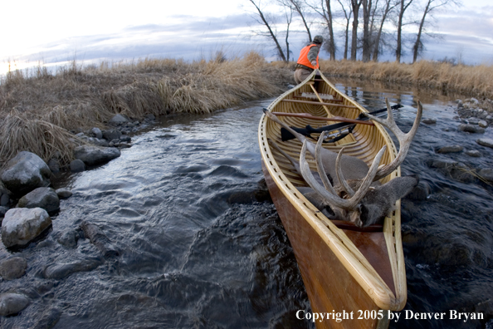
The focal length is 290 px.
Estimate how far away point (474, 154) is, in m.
5.49
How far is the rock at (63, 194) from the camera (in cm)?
407.4
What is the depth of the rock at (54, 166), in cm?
492.2
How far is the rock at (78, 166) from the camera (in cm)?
501.6
